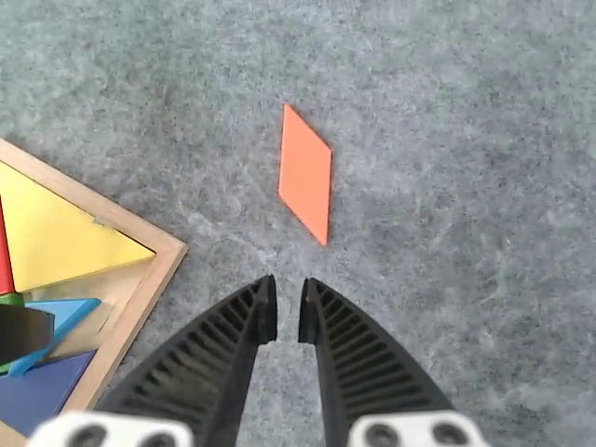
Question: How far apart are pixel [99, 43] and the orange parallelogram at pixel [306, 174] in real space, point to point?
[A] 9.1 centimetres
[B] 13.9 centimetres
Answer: [B] 13.9 centimetres

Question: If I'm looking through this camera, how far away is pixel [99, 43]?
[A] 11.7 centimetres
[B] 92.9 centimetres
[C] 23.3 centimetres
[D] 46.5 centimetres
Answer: [C] 23.3 centimetres

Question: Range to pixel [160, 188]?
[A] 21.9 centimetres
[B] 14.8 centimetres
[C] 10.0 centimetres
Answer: [A] 21.9 centimetres

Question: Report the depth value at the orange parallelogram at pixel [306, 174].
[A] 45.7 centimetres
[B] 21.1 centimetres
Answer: [B] 21.1 centimetres

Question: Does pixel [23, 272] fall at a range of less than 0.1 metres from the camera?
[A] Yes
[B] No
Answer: [B] No

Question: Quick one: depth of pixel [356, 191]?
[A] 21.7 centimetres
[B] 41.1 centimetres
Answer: [A] 21.7 centimetres

